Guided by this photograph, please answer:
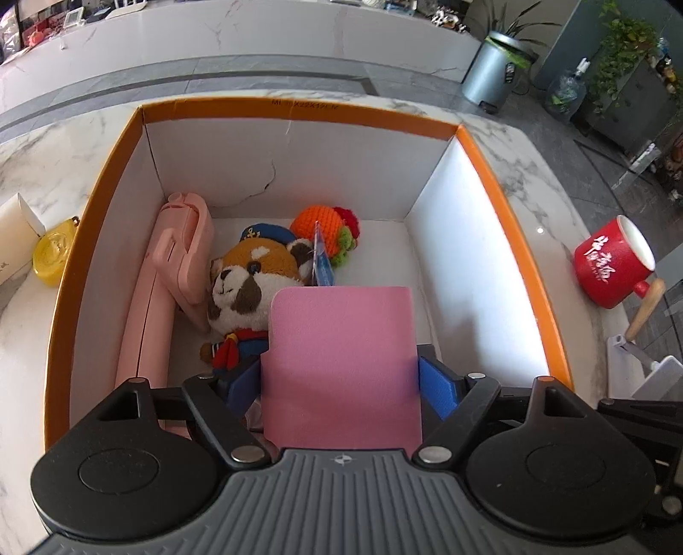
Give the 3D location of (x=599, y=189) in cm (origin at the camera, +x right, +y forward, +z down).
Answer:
(148.5, 133.2, -55.2)

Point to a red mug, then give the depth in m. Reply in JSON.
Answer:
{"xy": [611, 269], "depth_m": 0.252}

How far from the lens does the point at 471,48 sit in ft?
3.94

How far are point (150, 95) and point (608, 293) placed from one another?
1.40 metres

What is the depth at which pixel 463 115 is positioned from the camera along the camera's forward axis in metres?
0.43

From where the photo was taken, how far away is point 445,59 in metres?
1.26

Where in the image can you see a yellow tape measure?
(53, 256)

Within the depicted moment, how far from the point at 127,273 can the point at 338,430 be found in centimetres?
12.9

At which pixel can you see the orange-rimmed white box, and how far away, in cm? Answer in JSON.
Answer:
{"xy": [299, 111], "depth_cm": 16.9}

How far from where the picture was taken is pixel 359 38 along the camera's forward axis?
1.13 m

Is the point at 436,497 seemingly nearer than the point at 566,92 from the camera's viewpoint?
Yes

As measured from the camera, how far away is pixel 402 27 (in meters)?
1.09

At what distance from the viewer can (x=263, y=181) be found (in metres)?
0.21

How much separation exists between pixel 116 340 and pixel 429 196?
0.752 ft

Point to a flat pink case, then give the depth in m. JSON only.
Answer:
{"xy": [342, 363], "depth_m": 0.122}

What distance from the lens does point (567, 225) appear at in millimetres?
366

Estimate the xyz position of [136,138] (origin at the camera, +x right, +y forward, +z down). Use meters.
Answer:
(-0.113, 0.136, -0.081)

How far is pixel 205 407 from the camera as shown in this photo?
0.250ft

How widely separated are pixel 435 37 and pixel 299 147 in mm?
1535

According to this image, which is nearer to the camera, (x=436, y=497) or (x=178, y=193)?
(x=436, y=497)

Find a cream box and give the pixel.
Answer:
[13,239]

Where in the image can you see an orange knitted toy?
(325,226)

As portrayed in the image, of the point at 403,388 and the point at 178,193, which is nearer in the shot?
the point at 403,388
